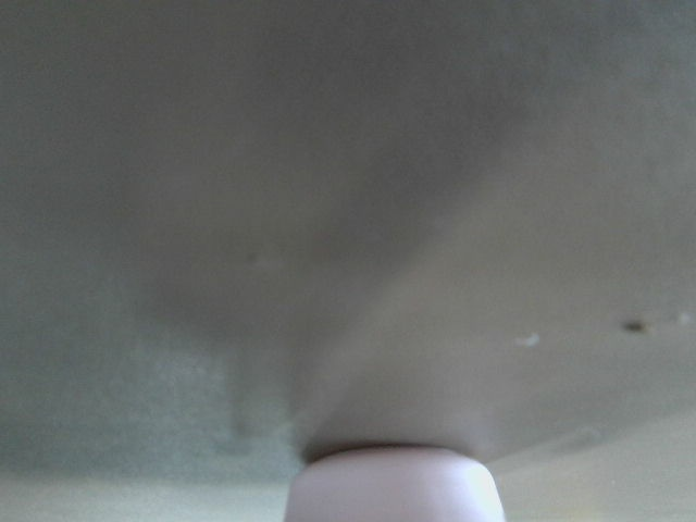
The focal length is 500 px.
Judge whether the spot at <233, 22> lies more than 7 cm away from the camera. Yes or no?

no

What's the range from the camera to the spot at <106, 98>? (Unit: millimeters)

39 mm

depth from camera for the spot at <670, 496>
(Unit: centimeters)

21.0 cm

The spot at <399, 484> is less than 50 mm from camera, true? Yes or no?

no

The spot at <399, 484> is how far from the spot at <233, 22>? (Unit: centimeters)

10.8 cm

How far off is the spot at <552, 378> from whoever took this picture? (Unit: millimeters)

91 mm

